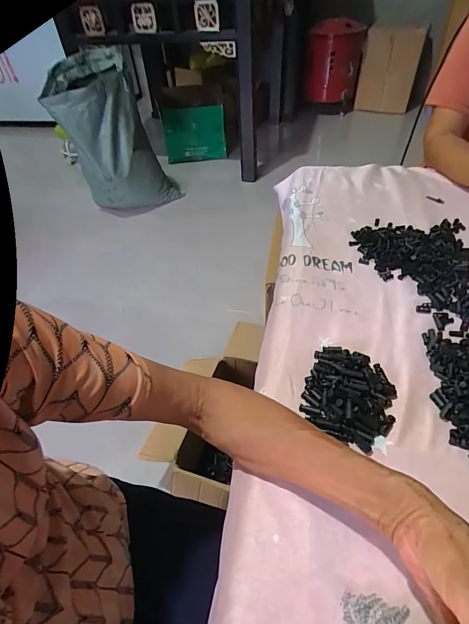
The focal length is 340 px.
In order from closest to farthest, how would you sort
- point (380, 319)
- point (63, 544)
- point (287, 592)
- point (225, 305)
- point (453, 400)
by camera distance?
point (287, 592)
point (63, 544)
point (453, 400)
point (380, 319)
point (225, 305)

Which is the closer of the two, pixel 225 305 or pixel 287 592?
pixel 287 592

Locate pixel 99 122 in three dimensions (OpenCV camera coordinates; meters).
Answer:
(-0.501, -0.704, 1.274)

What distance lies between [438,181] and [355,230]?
27.2 centimetres

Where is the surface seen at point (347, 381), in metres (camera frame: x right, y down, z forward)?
(0.129, 0.080, 0.391)

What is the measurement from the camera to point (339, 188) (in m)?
0.732

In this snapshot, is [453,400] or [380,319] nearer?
[453,400]

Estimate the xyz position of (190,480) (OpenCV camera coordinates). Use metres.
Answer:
(-0.088, 0.339, 0.690)

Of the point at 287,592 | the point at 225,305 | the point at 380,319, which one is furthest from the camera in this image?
the point at 225,305

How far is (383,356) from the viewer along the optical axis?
43.7cm

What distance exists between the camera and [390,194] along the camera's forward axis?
687 millimetres

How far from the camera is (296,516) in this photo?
1.066 feet

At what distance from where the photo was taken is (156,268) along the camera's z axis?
6.893 ft

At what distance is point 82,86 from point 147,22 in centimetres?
35.0

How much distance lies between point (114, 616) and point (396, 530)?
307 mm

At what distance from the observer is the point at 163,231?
2044 millimetres

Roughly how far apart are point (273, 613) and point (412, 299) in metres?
0.412

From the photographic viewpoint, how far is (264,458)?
33.0cm

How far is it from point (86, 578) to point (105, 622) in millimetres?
46

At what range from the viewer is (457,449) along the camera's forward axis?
0.355 meters

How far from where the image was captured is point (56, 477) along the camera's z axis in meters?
0.396

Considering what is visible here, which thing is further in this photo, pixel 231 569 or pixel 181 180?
pixel 181 180

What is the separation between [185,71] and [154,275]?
4.009ft
